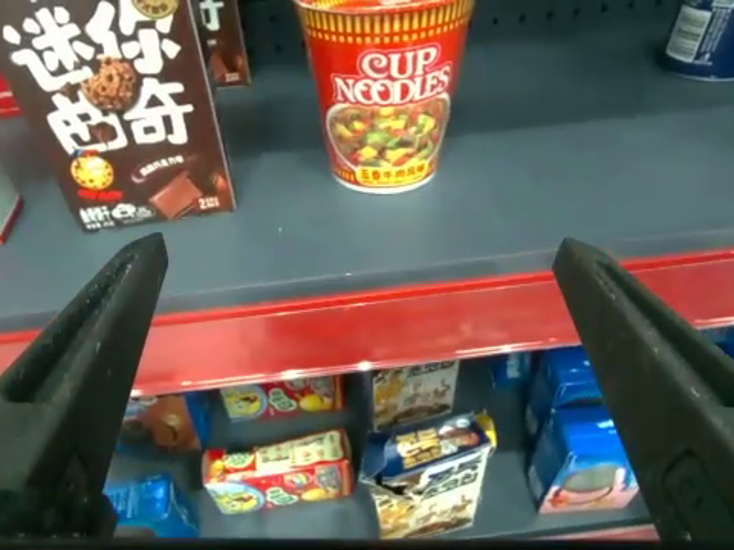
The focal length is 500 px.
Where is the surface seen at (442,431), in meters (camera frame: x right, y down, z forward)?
(0.062, 0.130, 0.419)

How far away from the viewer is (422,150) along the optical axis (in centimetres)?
25.0

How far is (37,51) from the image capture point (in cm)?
18.0

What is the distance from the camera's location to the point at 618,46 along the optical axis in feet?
1.32

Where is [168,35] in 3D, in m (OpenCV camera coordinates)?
(-0.078, -0.094, 0.190)

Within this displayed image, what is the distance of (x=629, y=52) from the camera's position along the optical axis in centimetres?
39.3

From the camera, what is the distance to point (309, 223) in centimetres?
24.4

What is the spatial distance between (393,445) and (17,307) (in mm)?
295

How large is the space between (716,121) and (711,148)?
0.03 m

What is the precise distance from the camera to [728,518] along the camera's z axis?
0.07 m

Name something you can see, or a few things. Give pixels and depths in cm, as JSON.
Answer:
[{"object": "brown box", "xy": [116, 115], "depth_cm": 20.4}, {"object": "noodle cup", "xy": [386, 92], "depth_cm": 21.8}]

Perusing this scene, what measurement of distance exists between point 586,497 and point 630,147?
1.146 feet

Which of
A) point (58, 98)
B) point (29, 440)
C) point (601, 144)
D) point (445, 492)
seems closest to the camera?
point (29, 440)

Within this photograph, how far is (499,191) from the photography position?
0.866 ft

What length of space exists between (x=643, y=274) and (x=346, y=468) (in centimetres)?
33.3

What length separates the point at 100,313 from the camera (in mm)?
90

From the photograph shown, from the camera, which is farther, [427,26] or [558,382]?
[558,382]

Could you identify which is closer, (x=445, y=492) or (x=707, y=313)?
(x=707, y=313)
